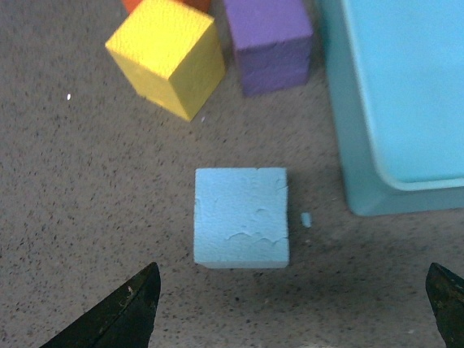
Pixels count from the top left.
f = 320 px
Would you be wrong to say the teal bin located at (423, 72) is in neither the centre nor the right of the picture? yes
Scanning the photo from its left edge to its right, does the centre come after or before the teal bin located at (423, 72)? before
